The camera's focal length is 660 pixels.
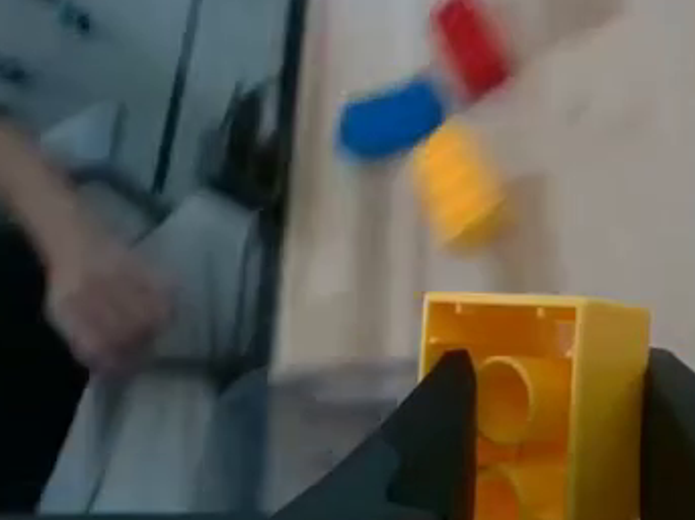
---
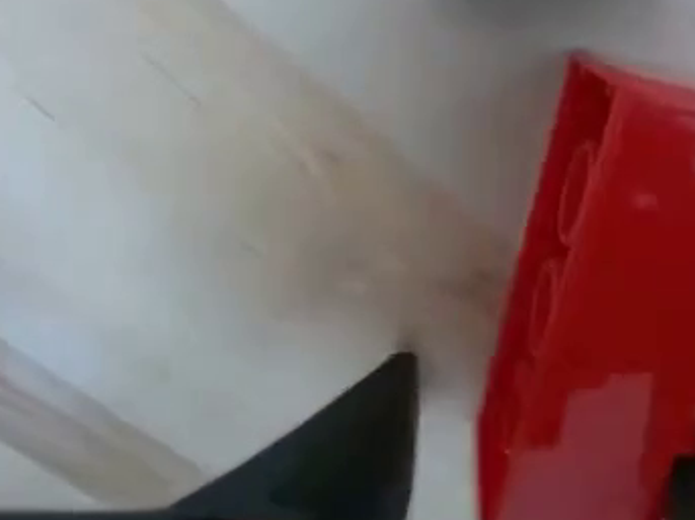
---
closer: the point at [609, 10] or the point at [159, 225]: The point at [609, 10].
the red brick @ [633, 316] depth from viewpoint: 6.6 cm.
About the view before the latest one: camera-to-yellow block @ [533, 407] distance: 8.5 cm.
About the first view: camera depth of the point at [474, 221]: 30.6 cm.
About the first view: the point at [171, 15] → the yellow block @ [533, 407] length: 272.6 cm.
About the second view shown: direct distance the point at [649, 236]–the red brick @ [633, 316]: 0.9 cm.
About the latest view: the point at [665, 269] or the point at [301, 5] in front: The point at [665, 269].
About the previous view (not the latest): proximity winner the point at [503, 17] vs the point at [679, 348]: The point at [679, 348].
